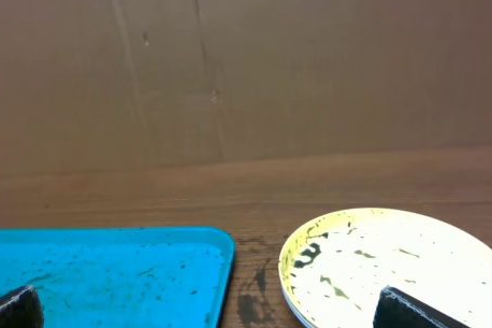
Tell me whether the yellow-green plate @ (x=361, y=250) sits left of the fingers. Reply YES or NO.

NO.

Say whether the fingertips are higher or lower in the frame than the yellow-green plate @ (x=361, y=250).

Lower.

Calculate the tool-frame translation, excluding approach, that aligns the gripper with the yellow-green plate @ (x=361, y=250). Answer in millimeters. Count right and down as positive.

157, 143

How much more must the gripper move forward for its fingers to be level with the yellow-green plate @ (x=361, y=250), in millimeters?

221

